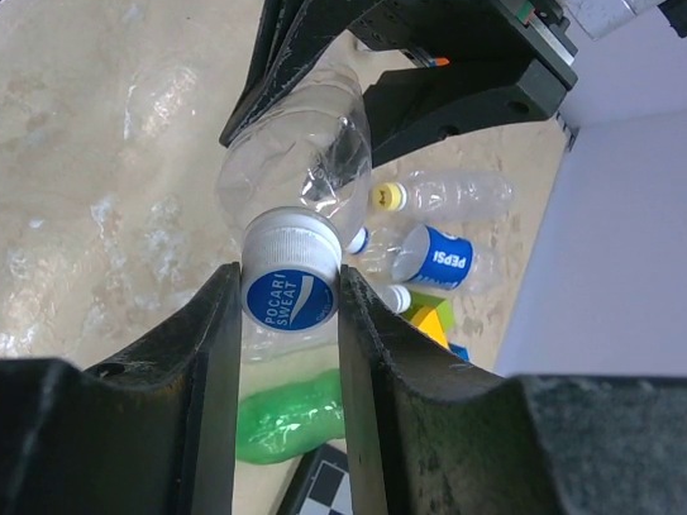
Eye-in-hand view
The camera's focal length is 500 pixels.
Using a camera frame where z increases straight out from the lens, is the z value of the green bottle @ 287,420 smaller than that of the white bottle cap @ 292,249? -> no
A rope from the camera is just long enough to reach the white bottle cap @ 292,249. Would it reach the green bottle @ 287,420 too? -> no
